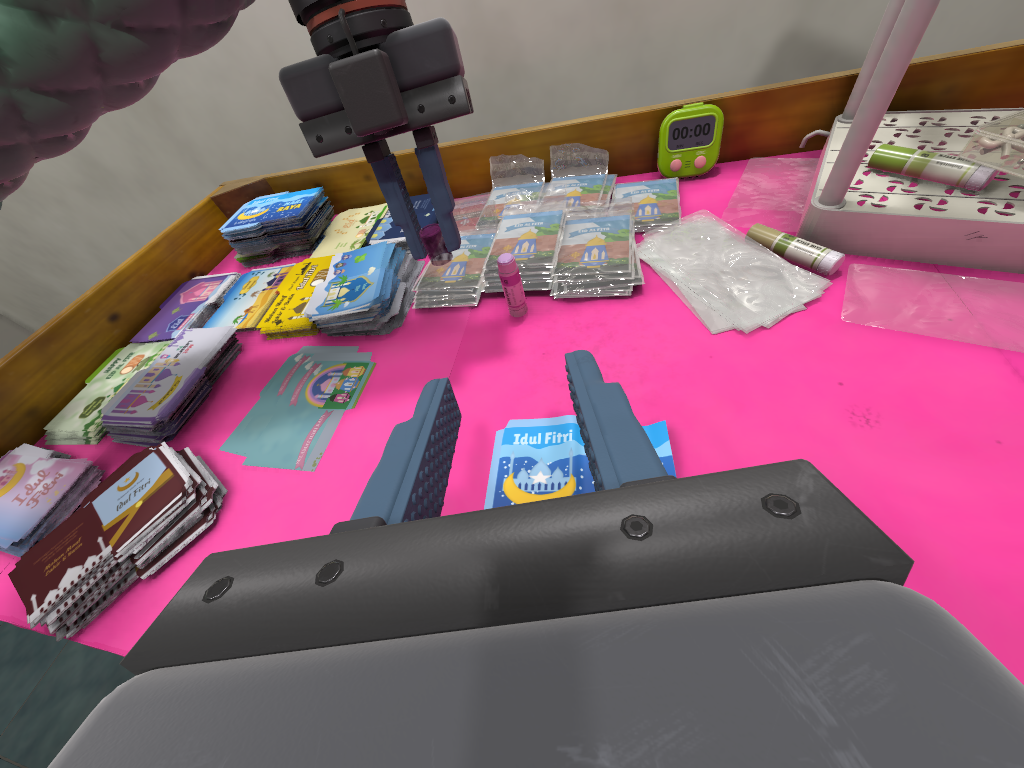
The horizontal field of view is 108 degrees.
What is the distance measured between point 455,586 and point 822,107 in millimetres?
631

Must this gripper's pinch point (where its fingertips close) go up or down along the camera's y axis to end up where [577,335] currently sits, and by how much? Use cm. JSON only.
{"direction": "up", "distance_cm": 4.7}

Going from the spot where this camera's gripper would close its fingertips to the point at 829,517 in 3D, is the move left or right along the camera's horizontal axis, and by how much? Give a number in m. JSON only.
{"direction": "right", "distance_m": 0.044}

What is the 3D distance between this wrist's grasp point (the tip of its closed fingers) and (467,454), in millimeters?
164

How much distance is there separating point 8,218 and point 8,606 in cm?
141.8

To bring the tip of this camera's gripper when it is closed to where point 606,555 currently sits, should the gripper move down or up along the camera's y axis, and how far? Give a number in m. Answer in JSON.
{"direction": "down", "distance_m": 0.024}

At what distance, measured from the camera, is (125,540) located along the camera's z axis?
0.290 metres

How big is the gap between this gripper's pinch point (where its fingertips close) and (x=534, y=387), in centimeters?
17.8

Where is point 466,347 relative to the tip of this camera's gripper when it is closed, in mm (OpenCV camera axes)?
(-46, -38, 226)

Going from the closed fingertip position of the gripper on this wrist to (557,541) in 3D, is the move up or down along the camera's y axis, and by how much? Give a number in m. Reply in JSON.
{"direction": "down", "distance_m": 0.023}

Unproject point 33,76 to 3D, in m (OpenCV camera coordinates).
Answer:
(-0.269, -0.173, 0.209)

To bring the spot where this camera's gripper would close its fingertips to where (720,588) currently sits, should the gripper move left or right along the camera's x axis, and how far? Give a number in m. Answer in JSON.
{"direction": "right", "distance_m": 0.027}

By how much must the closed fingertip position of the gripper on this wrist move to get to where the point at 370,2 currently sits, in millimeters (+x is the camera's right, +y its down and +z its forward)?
(-78, -213, 54)

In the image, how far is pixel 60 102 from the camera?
225 mm

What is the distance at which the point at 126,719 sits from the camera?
48 mm

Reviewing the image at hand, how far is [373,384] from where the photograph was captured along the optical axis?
1.226 feet

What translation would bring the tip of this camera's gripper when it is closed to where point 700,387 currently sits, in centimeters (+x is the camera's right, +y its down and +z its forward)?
(15.0, 0.2, 14.2)

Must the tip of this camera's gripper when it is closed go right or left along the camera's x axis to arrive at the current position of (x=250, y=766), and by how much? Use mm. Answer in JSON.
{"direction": "left", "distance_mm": 28}

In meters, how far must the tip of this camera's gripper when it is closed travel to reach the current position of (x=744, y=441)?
0.201

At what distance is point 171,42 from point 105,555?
358 millimetres
